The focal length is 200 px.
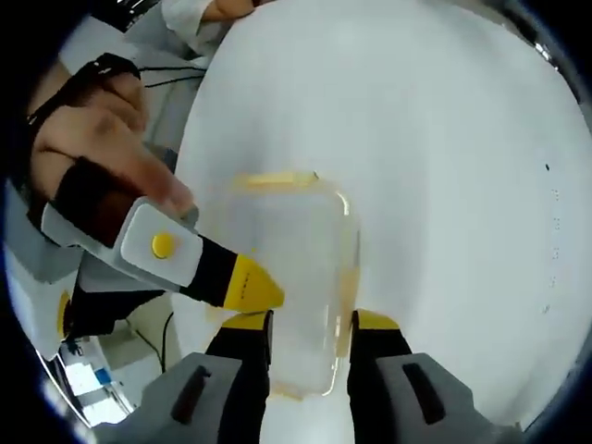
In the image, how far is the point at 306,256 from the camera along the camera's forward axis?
0.644 feet

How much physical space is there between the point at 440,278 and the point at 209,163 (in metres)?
0.31

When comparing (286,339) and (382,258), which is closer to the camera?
(382,258)

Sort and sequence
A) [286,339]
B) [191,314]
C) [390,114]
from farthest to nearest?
[191,314] → [286,339] → [390,114]

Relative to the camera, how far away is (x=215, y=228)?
0.764 feet

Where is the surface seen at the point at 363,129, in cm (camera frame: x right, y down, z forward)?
(6.4, -10.1, 18.3)

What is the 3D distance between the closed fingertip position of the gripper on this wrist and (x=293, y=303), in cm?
8.0

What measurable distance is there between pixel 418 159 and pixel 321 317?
192mm

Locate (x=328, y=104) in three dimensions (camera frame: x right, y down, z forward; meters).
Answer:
(0.030, -0.139, 0.193)

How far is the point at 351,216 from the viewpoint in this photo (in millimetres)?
185

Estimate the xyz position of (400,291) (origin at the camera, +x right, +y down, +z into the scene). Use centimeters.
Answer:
(9.6, 6.5, 16.7)

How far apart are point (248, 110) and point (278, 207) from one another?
147 mm

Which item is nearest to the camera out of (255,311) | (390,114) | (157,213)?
(157,213)

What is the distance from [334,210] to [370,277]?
0.07 metres

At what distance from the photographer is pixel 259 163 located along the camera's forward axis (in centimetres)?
21.7

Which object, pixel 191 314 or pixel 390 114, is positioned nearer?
pixel 390 114

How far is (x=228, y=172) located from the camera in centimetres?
22.9

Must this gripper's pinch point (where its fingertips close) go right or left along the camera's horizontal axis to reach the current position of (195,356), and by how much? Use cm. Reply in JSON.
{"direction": "left", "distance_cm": 5.1}

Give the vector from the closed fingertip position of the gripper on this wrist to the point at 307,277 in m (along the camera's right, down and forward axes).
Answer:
(-0.006, -0.002, 0.068)

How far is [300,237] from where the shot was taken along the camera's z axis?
0.20 m

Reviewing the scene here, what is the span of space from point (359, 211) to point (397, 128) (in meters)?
0.10

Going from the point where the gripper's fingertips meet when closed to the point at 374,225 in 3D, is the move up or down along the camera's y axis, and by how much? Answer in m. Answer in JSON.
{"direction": "up", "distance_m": 0.055}

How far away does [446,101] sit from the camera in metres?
0.15

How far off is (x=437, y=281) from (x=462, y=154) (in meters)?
0.14

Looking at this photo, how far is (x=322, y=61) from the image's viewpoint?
0.646 feet

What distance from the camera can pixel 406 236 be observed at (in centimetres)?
16.8

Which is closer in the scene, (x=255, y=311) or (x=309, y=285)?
(x=255, y=311)
